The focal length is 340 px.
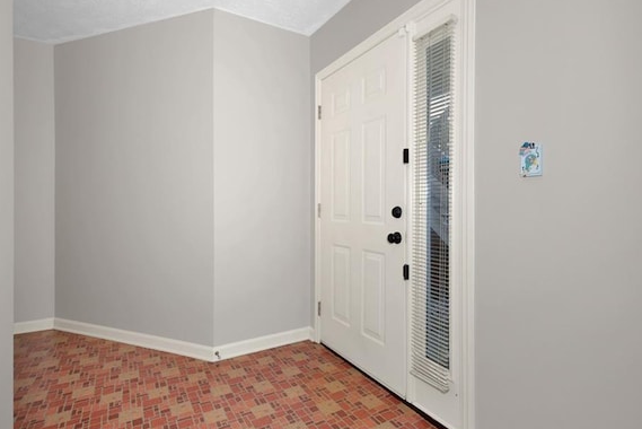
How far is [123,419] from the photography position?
1.91 meters

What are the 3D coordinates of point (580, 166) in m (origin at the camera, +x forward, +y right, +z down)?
(1.25, 0.94, -0.18)

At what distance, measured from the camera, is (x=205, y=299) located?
2.70m

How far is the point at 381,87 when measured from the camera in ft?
7.23

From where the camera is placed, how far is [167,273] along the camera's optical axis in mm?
2827

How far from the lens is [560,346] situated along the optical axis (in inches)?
52.2

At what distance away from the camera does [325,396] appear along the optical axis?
7.09 ft

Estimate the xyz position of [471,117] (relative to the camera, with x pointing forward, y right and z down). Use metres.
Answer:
(1.62, 0.71, -0.46)

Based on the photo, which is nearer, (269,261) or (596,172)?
(596,172)

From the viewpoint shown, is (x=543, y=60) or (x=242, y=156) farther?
(x=242, y=156)

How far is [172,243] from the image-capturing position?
281 centimetres

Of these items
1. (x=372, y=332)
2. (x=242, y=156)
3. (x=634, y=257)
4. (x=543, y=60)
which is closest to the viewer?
(x=634, y=257)

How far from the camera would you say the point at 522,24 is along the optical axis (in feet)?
4.60

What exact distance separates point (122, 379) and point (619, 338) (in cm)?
274

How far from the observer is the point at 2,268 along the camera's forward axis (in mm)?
1511

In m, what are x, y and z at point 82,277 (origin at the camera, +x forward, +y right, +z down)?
(3.13, -2.20, 0.58)

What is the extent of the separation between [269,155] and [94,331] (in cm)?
226

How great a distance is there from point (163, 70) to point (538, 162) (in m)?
2.79

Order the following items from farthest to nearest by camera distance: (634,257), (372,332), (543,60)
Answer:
(372,332) → (543,60) → (634,257)

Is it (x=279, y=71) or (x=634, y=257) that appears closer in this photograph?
(x=634, y=257)

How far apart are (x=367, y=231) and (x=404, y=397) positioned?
1045 mm

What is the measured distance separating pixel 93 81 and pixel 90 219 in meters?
1.25

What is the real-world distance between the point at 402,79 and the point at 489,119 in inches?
26.5
